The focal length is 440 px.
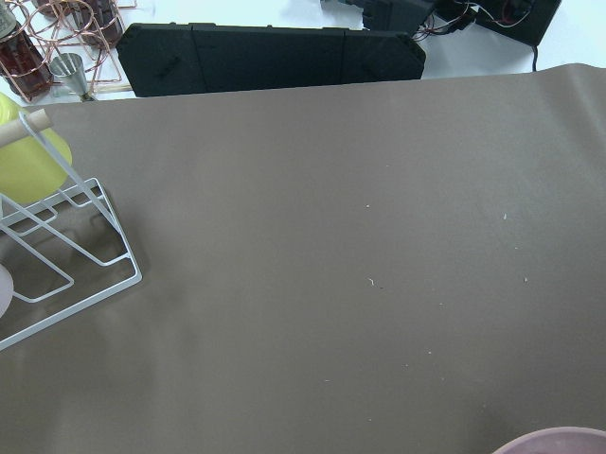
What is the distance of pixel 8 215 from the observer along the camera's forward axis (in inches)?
17.97

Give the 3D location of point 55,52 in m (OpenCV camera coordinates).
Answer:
(-0.369, -0.264, 0.653)

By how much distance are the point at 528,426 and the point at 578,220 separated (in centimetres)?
22.4

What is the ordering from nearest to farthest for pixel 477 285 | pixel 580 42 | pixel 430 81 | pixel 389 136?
pixel 477 285 < pixel 389 136 < pixel 430 81 < pixel 580 42

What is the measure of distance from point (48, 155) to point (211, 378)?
9.41 inches

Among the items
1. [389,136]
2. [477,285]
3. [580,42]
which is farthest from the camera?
[580,42]

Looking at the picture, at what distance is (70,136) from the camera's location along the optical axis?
0.51 m

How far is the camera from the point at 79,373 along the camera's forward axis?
0.40 m

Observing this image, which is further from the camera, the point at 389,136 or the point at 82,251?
the point at 389,136

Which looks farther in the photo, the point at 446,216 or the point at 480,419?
the point at 446,216

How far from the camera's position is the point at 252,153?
505 millimetres

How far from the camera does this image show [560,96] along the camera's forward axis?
547 millimetres

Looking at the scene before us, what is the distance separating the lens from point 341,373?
399mm

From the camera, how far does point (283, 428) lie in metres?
0.38

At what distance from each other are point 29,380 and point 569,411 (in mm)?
481

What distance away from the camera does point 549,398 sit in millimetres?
391

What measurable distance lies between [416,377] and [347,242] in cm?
14.6

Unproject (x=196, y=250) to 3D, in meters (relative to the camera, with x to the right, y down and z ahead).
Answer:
(-0.110, 0.021, 0.452)

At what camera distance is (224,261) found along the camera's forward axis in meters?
0.45

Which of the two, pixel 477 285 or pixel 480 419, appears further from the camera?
pixel 477 285

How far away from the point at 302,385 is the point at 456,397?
13.7 cm

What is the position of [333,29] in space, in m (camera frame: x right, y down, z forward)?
(0.036, -0.240, 0.528)

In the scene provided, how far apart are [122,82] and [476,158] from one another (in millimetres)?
513
